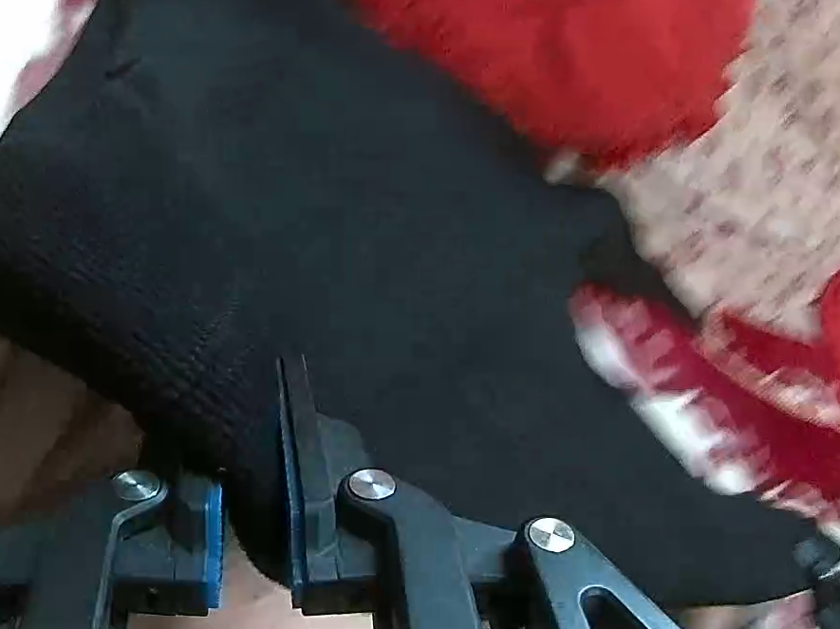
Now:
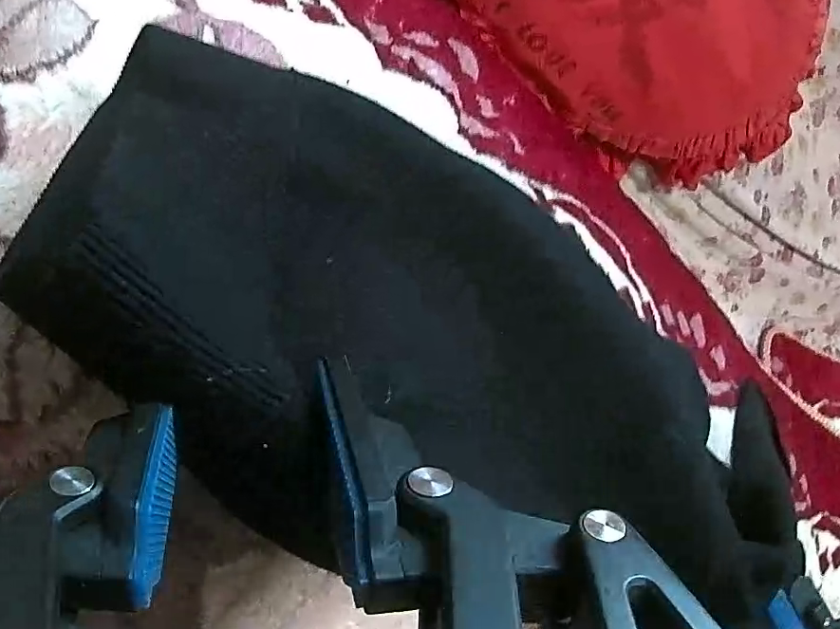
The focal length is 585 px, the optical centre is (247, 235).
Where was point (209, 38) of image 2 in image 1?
hidden
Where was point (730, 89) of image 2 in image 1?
[656, 74]
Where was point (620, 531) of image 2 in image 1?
on the gripper
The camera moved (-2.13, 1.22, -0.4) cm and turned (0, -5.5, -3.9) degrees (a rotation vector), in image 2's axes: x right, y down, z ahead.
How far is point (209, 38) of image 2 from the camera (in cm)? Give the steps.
Same point in image 1: hidden, so can't triangulate
Depth ≈ 22.7 cm
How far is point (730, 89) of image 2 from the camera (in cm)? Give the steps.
Same point in image 1: (656, 74)
Lens distortion: too large to triangulate
Depth ≈ 33.6 cm
